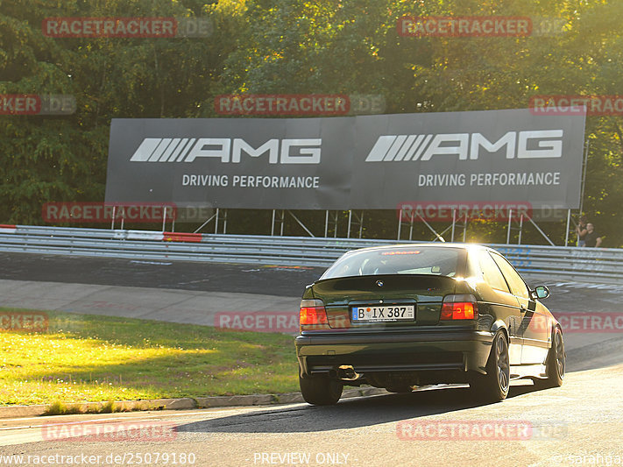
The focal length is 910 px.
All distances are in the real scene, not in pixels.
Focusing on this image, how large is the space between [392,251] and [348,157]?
20.8 metres

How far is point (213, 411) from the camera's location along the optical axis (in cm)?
907

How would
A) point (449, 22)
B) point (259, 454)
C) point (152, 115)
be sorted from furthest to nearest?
point (152, 115) > point (449, 22) > point (259, 454)

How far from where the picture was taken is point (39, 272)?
85.6 ft

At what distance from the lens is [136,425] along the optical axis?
7.56 meters

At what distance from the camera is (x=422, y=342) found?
25.6 ft

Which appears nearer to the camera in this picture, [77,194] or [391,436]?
[391,436]

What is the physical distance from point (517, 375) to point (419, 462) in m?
3.71

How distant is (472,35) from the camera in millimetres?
35697

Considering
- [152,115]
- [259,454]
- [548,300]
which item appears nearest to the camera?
[259,454]

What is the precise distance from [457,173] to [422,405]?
19632mm

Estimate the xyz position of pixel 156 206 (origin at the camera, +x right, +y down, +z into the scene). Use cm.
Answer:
(-549, -96, 3222)

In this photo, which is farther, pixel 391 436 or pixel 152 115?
pixel 152 115

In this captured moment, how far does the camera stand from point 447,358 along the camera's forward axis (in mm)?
7787

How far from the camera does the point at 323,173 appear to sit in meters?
29.9

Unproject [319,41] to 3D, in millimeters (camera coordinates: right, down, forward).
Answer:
(331, -8070, 38350)

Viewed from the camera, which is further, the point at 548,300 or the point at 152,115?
the point at 152,115

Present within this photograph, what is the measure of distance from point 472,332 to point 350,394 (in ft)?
10.4

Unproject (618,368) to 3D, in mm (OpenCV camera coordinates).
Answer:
(4065, 1789, 12132)

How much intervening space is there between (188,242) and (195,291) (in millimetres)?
7201

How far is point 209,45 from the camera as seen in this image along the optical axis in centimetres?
4370

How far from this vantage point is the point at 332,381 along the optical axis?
8.82 m

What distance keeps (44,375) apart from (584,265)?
1617 cm
